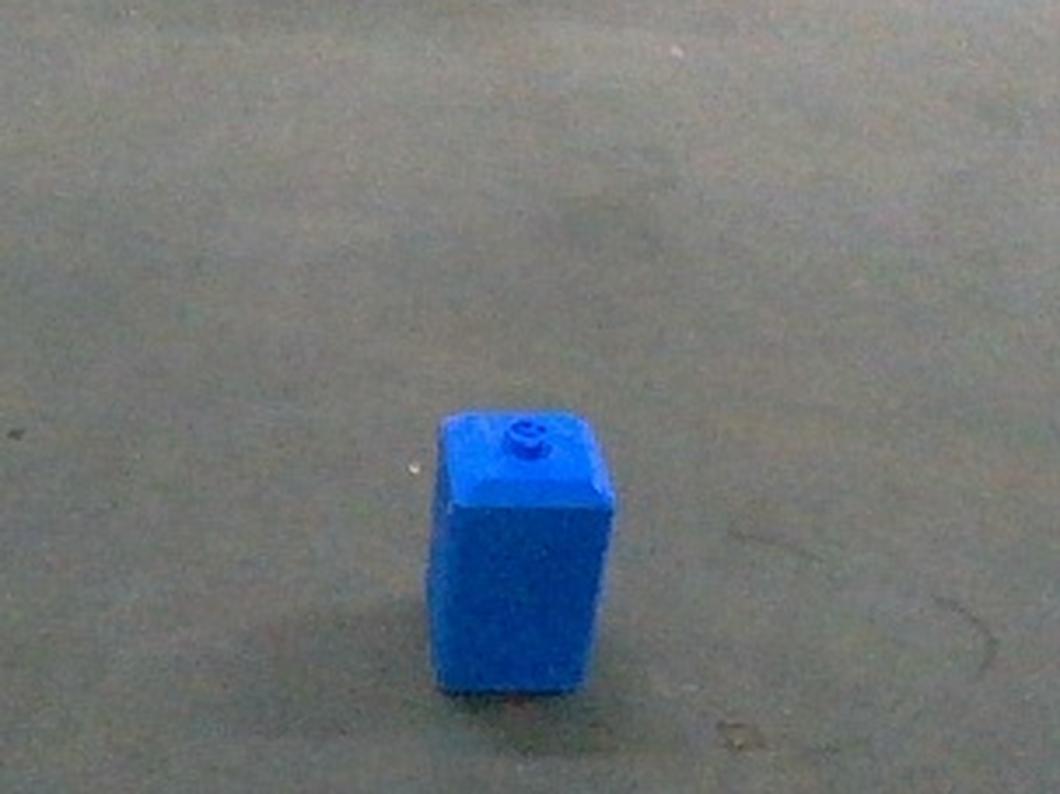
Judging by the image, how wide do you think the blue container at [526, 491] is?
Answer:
4.9cm.
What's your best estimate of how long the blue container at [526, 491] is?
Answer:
8.4cm.
